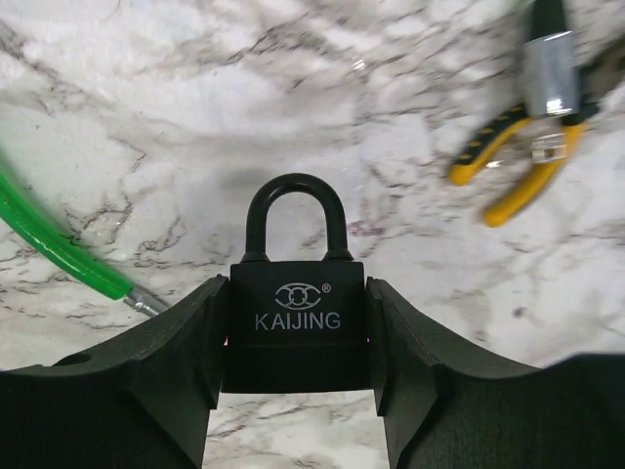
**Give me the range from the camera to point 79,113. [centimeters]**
about 17.3 centimeters

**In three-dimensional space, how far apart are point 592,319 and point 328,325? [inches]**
about 10.9 inches

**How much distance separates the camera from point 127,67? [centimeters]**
about 17.2 centimeters

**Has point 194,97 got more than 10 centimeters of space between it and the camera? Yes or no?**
yes

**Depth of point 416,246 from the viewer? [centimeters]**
about 24.1 centimeters

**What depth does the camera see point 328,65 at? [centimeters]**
about 19.3 centimeters

